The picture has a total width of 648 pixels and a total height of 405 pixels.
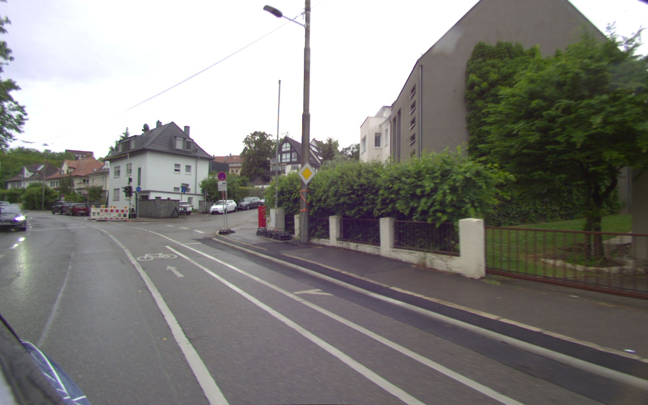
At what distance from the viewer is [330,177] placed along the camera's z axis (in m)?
11.7

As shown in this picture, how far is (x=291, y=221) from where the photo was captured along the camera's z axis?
13.9m

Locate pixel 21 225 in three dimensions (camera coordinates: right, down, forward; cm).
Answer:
(-1648, 129, 1866)

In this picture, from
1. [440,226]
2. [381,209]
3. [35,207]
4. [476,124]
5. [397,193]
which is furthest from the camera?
[35,207]

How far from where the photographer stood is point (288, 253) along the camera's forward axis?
10.0m

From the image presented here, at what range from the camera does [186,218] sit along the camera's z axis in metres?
33.0

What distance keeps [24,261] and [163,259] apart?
372 centimetres

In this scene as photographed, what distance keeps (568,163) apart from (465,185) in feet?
13.6

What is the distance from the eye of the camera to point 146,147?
39123 mm

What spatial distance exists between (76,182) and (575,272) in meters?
89.4

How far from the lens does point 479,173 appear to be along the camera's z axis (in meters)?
7.52

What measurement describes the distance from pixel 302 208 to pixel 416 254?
5.83 metres

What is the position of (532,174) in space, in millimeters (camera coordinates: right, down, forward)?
(5996, -734, 9452)

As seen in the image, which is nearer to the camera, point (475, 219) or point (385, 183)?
point (475, 219)

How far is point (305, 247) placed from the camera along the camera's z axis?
443 inches

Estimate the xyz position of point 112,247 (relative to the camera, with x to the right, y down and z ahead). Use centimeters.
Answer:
(-722, 158, 1175)

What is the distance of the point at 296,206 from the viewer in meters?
13.5

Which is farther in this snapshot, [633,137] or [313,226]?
[313,226]

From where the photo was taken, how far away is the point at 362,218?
10.2m

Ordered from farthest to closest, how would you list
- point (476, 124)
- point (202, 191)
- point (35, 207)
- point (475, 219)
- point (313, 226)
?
point (35, 207)
point (202, 191)
point (476, 124)
point (313, 226)
point (475, 219)

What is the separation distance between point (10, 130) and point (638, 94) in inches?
1753

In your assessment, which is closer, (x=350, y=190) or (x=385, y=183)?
(x=385, y=183)

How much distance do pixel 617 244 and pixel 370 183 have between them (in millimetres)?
7738
